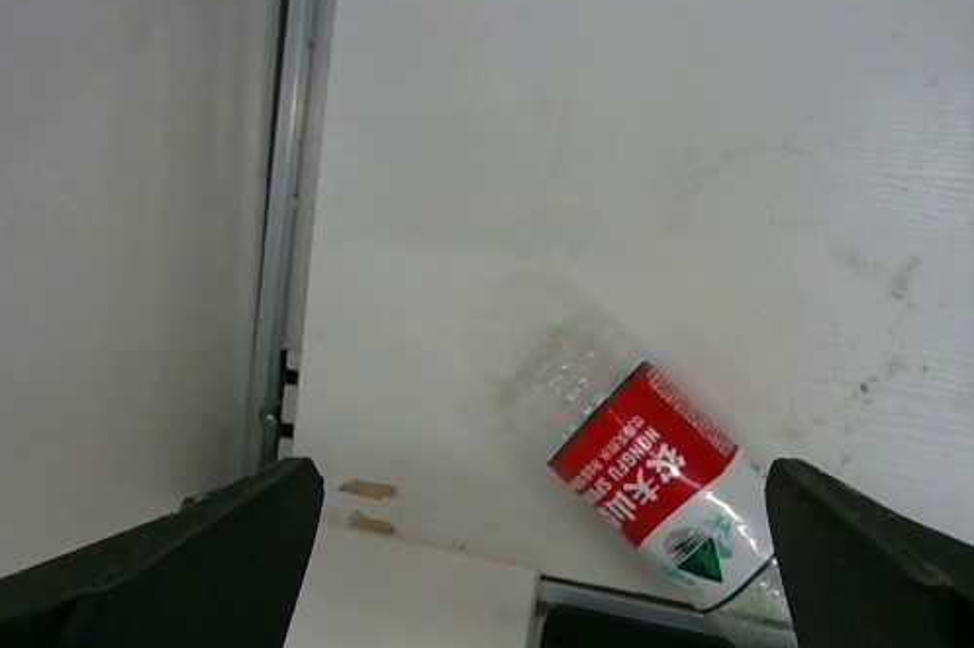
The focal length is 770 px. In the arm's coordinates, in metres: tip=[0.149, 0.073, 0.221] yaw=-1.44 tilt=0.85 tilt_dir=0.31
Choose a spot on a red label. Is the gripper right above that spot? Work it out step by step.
Red label: at (649, 449)
Going straight down, the gripper lands at: (647, 412)
Error right in the image ≈ 0.001 m
Error up in the image ≈ -0.014 m
Image right, in the arm's axes = (cos(yaw), sin(yaw)) = (cos(-1.44), sin(-1.44)) = (0.130, -0.991)
Image up, in the arm's axes = (-sin(yaw), cos(yaw)) = (0.991, 0.130)
Move = error right · image right + error up · image up = 0.001 · (0.130, -0.991) + (-0.014) · (0.991, 0.130) = (-0.014, -0.003) m
Target = tip + move = (0.149, 0.073) + (-0.014, -0.003) = (0.135, 0.070) m
Distance to move = √((-0.014)² + (-0.003)²) = 0.014 m
Lined up (within 0.02 m)? 0.014 < 0.02, so yes
